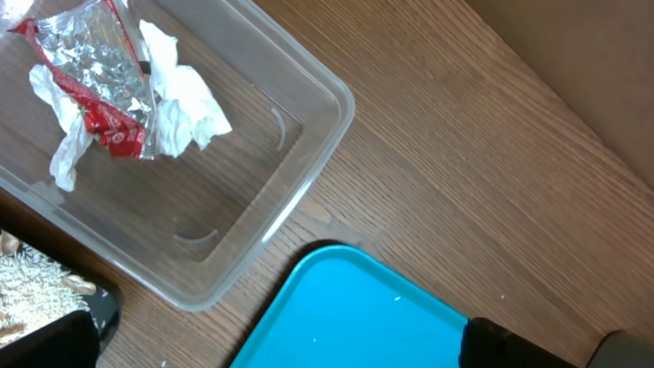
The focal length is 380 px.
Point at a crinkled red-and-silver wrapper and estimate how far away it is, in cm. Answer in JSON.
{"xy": [86, 40], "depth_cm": 27.0}
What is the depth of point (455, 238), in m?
0.39
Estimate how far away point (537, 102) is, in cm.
39.9
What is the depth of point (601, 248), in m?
0.41
